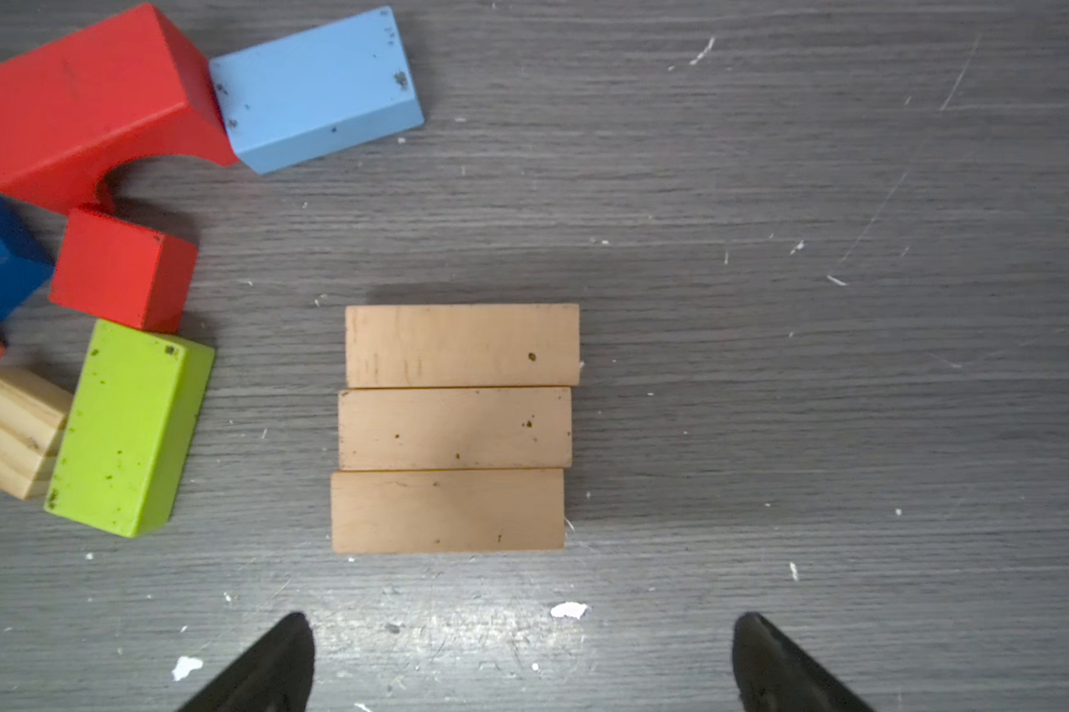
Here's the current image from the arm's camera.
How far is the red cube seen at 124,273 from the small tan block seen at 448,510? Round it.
13 cm
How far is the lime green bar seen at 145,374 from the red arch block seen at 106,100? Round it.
7 cm
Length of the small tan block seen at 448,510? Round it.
7 cm
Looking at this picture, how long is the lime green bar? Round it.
6 cm
